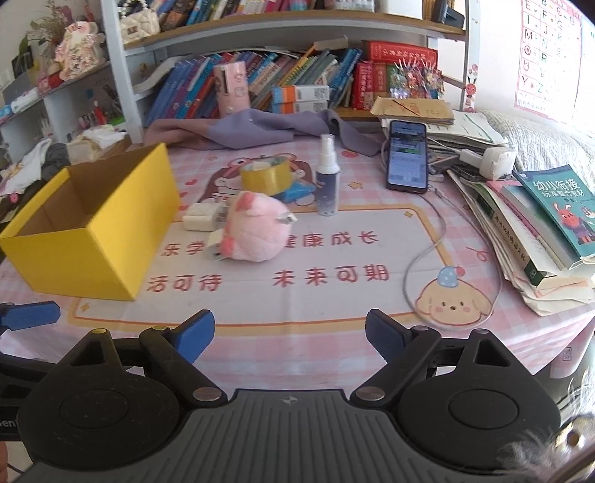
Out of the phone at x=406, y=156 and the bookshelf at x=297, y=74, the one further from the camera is the bookshelf.
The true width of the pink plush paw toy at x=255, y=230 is 0.076 m.
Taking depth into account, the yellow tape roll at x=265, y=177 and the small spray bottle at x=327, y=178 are 0.098 m apart.
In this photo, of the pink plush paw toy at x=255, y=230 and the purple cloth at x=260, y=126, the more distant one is the purple cloth.
